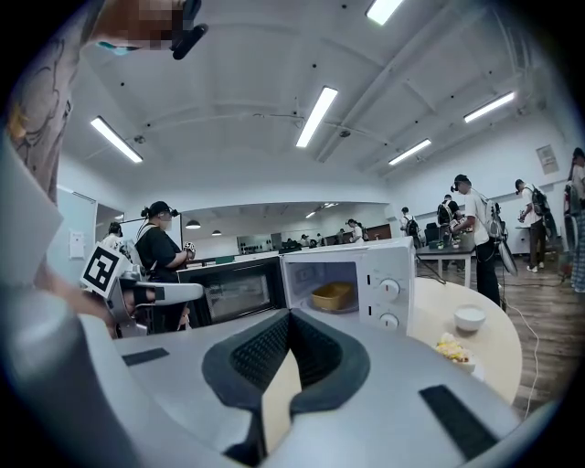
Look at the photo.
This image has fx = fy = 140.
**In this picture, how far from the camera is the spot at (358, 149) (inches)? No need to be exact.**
Approx. 123 inches

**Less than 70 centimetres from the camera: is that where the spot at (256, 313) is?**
Yes

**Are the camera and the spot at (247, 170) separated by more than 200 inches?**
No

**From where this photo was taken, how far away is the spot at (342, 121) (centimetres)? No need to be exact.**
Approx. 221 centimetres

